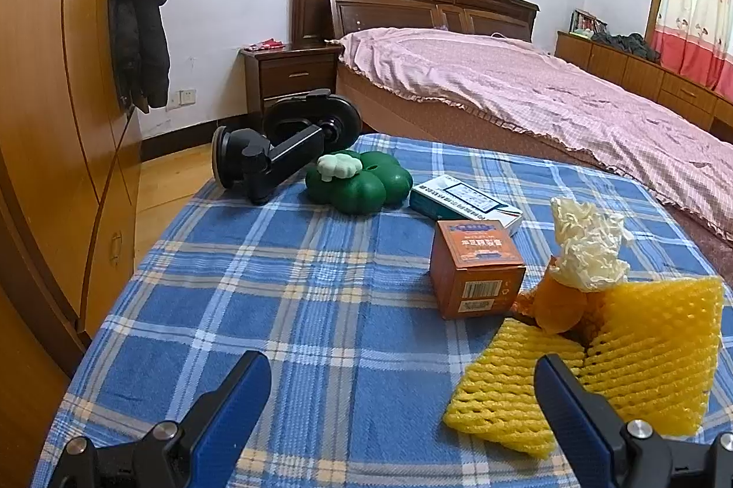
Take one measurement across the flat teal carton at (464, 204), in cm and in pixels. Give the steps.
Actual size ≈ 9.6 cm
Endpoints: (412, 189), (521, 222)
Size in pixels = √((521 − 412)² + (222 − 189)²) = 114 px
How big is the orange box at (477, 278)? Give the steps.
Actual size ≈ 6.0 cm
Endpoints: (476, 220), (478, 316)
Size in pixels = √((478 − 476)² + (316 − 220)²) = 96 px
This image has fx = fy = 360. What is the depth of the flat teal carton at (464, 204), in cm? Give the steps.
Depth = focal length × actual size / size in pixels = 360 × 9.6 / 114 = 30.3 cm
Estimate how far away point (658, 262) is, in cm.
29.0
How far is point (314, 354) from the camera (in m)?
0.191
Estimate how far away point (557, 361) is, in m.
0.099
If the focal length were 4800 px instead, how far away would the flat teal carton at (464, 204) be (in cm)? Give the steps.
Depth = focal length × actual size / size in pixels = 4800 × 9.6 / 114 = 404.2 cm
